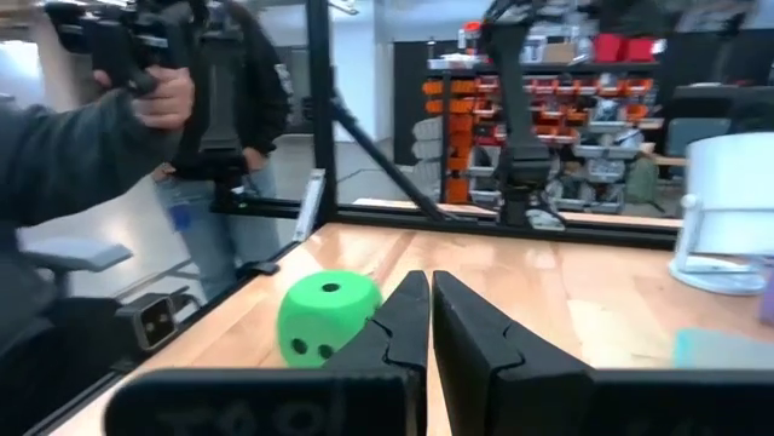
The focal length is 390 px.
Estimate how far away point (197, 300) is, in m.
0.48
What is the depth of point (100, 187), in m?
0.46
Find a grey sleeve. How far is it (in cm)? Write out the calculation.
Position in the image: (79, 153)
Opposite edges: (80, 108), (94, 205)
Span in the image = sqrt((94 - 80)**2 + (205 - 108)**2) = 98 px
Actual span ~ 11.3 cm
Depth = focal length * actual span / span in the image = 390 * 11.3 / 98 = 45.0 cm
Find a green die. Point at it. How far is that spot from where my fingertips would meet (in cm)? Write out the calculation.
Where the fingertips would meet: at (425, 287), depth ~ 10.9 cm
Green die: at (331, 302), depth ~ 34.0 cm
Ahead = object depth - fingertip depth = 34.0 - 10.9 = 23.1 cm
Right of the fingertips ~ -5.9 cm
Down from the fingertips ~ 5.2 cm
Straight-line distance = sqrt(ahead**2 + right**2 + down**2) = sqrt(23.1**2 + (-5.9)**2 + 5.2**2) = 24.4 cm
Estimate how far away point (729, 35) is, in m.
0.36
